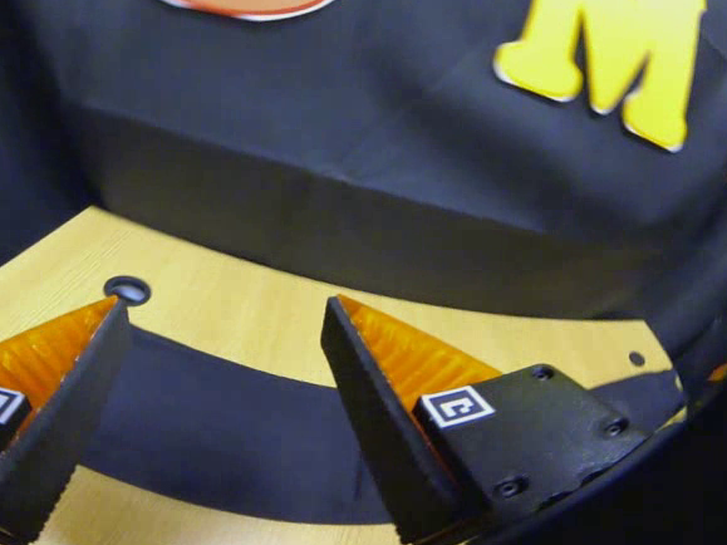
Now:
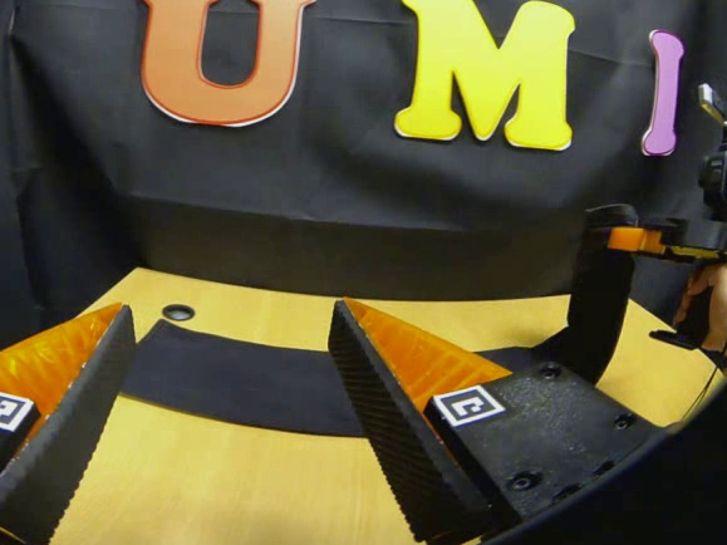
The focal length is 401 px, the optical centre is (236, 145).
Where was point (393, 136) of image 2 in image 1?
[490, 77]
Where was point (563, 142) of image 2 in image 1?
[676, 141]
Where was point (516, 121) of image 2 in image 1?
[639, 98]
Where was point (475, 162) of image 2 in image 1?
[583, 142]
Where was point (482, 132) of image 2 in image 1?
[601, 102]
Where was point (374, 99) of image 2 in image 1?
[472, 17]
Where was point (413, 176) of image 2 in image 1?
[506, 143]
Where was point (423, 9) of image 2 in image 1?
out of view
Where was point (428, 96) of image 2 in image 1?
[545, 32]
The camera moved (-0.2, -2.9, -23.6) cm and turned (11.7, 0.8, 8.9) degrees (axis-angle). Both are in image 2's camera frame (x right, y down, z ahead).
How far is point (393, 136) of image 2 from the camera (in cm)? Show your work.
Same point in image 1: (490, 77)
Lens distortion: too large to triangulate
Estimated depth: about 60.6 cm
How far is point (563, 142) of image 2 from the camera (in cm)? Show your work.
Same point in image 1: (676, 141)
Lens distortion: too large to triangulate
Estimated depth: about 51.7 cm
